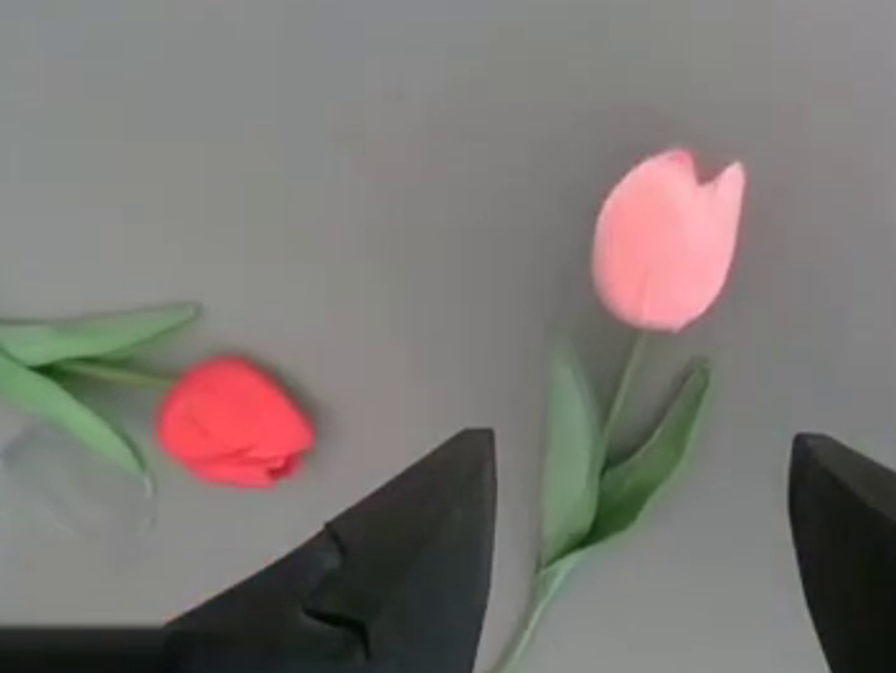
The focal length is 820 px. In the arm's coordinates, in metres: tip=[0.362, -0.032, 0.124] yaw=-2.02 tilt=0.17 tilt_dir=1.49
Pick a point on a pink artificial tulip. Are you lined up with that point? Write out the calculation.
Pink artificial tulip: at (666, 224)
Spot straight below the gripper: (681, 228)
Error right in the image ≈ -0.004 m
Error up in the image ≈ 0.001 m
Image right, in the arm's axes = (cos(yaw), sin(yaw)) = (cos(-2.02), sin(-2.02)) = (-0.434, -0.901)
Image up, in the arm's axes = (-sin(yaw), cos(yaw)) = (0.901, -0.434)
Move = error right * image right + error up * image up = -0.004 * (-0.434, -0.901) + 0.001 * (0.901, -0.434) = (0.003, 0.003) m
New position = tip + move = (0.362, -0.032) + (0.003, 0.003) = (0.365, -0.029) m
Length of the move = sqrt(0.003^2 + 0.003^2) = 0.004 m
Lined up (within 0.02 m)? 0.004 < 0.02, so yes
